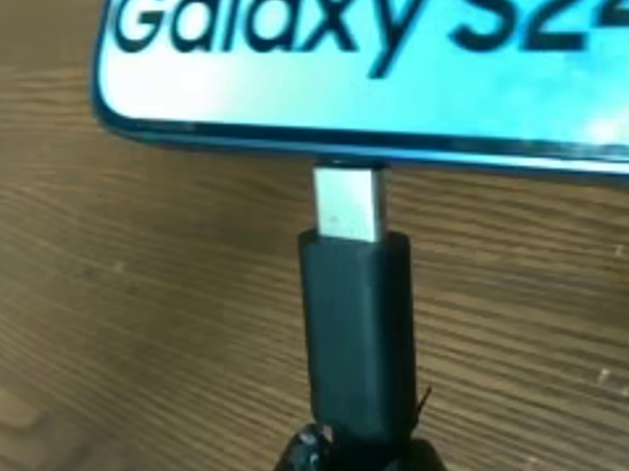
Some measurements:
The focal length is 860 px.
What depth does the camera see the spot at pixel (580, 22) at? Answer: Looks like 6.9 cm.
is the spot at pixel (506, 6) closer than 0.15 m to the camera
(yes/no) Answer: Yes
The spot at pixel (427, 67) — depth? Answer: 7.6 cm or so.
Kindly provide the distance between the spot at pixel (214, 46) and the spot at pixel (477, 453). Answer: That's roughly 15.4 cm.
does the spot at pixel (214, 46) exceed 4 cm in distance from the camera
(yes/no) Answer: Yes
